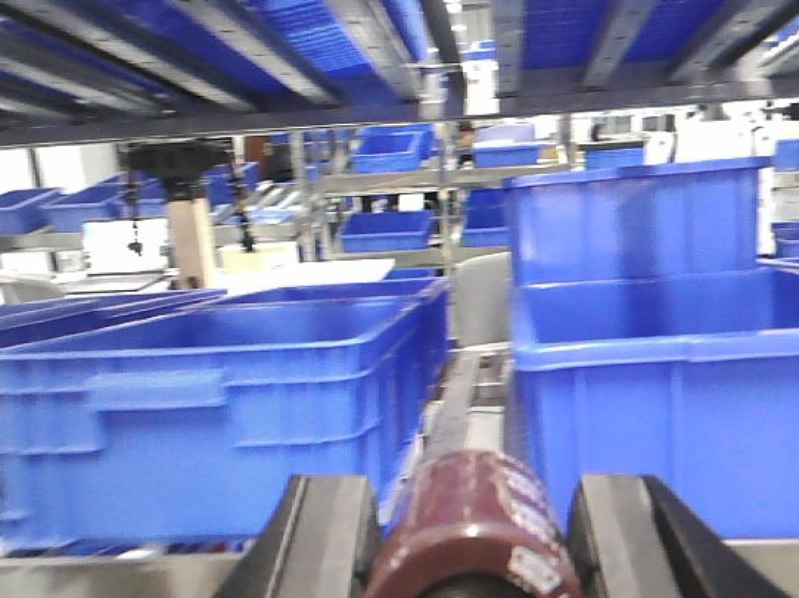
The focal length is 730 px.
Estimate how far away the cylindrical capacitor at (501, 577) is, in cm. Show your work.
True size: about 2.7 cm
Edges: (370, 577), (577, 577)
Size in the image = 577 - 370 = 207 px
Depth = focal length * true size / size in the image = 730 * 2.7 / 207 = 9.5 cm
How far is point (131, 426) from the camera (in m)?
0.577
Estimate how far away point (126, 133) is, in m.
1.279
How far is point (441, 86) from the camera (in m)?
1.222
